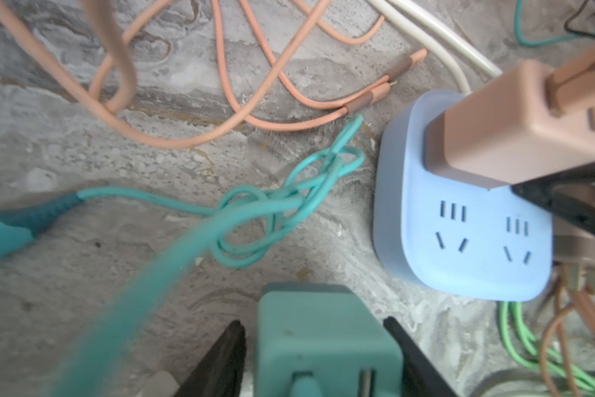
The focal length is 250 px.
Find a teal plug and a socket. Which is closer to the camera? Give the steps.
Teal plug: at (327, 353), depth ≈ 6.4 cm
Socket: at (461, 237), depth ≈ 11.8 cm
Compare the depths: 6.4 < 11.8
Closer to the camera: teal plug
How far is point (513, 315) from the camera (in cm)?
15.5
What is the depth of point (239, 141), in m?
0.127
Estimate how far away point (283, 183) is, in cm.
13.0
